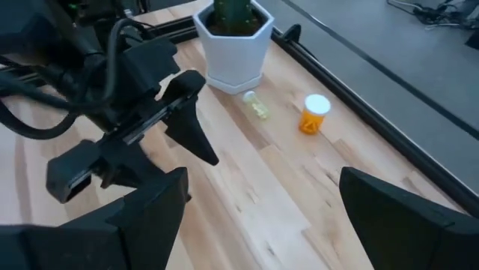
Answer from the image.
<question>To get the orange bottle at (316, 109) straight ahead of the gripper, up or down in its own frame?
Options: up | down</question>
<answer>down</answer>
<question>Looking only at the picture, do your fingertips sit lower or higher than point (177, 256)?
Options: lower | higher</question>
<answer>higher</answer>
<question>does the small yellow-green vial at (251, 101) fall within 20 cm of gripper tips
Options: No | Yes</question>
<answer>No</answer>
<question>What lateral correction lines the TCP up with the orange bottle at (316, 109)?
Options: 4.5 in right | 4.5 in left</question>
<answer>4.5 in right</answer>
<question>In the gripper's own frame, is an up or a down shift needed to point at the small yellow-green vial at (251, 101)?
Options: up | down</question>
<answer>down</answer>
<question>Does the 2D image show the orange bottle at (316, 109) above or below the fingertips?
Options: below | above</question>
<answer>above</answer>
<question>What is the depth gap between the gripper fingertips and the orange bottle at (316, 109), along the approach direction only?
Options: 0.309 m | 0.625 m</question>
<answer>0.309 m</answer>
